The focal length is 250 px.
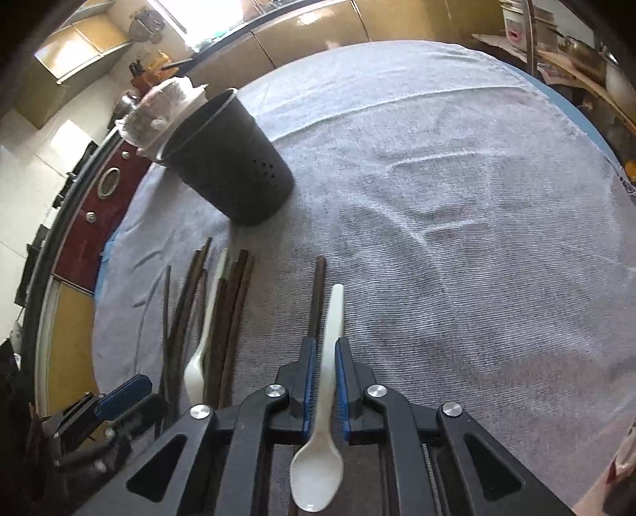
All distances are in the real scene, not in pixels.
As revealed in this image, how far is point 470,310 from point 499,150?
0.472ft

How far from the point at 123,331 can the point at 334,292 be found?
0.310m

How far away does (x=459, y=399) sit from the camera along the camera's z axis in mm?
105

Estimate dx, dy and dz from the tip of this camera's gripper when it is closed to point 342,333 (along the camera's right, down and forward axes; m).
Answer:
(0.011, -0.005, 0.013)

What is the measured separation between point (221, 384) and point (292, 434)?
11.9 centimetres

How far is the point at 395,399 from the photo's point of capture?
7.4 centimetres

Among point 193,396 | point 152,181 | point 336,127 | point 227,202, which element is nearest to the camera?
point 193,396

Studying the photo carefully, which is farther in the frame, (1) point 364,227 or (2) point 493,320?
(1) point 364,227

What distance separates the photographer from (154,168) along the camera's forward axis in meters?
0.456

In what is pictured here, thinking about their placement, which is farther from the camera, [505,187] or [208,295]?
[208,295]

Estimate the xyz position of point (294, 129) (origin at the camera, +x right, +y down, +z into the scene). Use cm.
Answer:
(-3.3, -17.9, 25.1)

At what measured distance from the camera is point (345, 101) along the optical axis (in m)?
0.243

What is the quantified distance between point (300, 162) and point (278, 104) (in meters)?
0.189

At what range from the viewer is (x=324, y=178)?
199 millimetres

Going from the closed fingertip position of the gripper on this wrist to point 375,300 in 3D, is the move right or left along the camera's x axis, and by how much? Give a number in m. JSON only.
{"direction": "right", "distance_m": 0.031}

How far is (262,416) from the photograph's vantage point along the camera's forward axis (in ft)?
0.213

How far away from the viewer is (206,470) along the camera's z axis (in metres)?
0.048

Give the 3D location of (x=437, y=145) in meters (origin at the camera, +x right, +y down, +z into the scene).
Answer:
(0.097, -0.114, 0.167)

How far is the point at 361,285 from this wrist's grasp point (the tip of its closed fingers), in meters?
0.046

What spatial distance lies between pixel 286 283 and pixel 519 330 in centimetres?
15.6

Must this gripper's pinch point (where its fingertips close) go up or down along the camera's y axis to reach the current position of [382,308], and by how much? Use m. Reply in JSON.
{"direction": "up", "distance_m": 0.020}

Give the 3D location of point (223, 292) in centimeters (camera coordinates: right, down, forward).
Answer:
(-8.1, 1.0, 18.9)

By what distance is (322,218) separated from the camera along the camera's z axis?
18.3 centimetres

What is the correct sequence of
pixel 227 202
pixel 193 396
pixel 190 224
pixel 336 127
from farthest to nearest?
pixel 190 224 > pixel 336 127 > pixel 227 202 > pixel 193 396

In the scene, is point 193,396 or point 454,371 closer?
point 454,371

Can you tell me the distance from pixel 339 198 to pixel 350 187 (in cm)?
1.3

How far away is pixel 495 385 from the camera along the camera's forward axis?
9.9 cm
